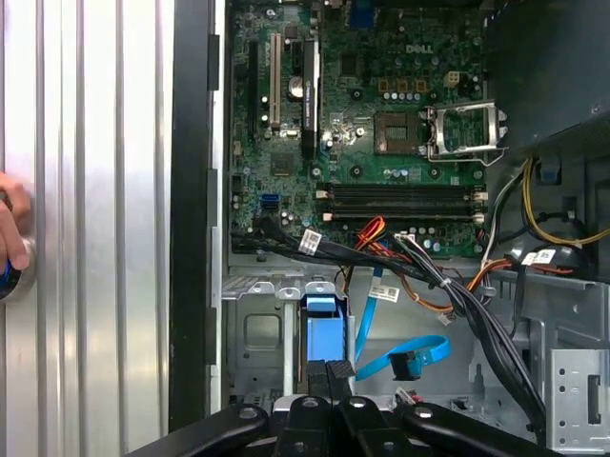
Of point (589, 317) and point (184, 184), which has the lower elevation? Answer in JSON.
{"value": "point (589, 317)"}
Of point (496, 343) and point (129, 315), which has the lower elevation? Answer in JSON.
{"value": "point (129, 315)"}
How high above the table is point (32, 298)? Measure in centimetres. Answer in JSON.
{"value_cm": 0.0}
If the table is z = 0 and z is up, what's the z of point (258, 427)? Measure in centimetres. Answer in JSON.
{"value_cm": 27.3}
